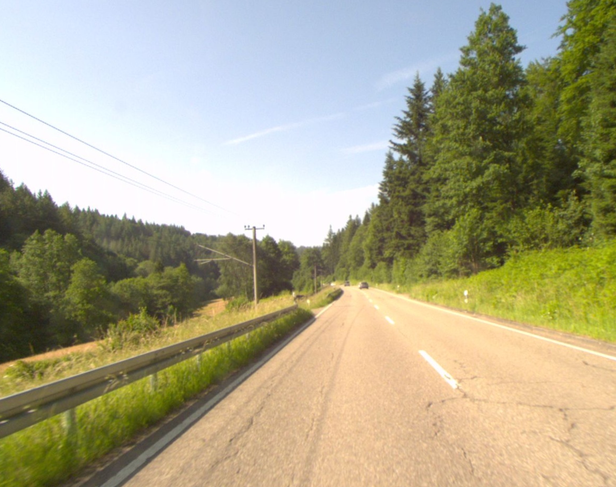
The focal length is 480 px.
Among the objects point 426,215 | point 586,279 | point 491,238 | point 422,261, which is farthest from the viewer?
point 426,215

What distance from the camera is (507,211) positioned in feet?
141

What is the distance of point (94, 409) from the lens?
5.14 meters

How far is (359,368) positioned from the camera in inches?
369

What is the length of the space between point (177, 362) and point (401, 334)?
920 centimetres

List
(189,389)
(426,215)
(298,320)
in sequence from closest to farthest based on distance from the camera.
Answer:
(189,389)
(298,320)
(426,215)

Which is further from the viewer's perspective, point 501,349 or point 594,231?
point 594,231

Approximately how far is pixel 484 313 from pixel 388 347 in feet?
30.5

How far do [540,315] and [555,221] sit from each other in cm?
2409

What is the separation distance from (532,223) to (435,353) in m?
28.5

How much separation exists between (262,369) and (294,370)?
2.43 feet

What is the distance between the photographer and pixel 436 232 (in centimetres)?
6345

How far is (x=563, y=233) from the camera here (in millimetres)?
34731

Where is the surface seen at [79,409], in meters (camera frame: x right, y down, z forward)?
(-2.27, 1.69, 4.94)

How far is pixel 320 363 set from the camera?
1013cm

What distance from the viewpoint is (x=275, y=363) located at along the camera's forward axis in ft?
34.7

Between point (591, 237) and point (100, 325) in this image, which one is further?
point (100, 325)

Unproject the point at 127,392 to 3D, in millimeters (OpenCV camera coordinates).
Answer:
(-2175, 1838, 5952)

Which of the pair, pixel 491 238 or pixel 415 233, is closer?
pixel 491 238

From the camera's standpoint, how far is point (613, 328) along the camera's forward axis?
1031 cm

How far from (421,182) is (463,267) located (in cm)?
2291

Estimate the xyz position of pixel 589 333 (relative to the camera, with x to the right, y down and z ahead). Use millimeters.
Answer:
(6822, 2163, 10791)

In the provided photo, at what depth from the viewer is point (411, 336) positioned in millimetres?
14586
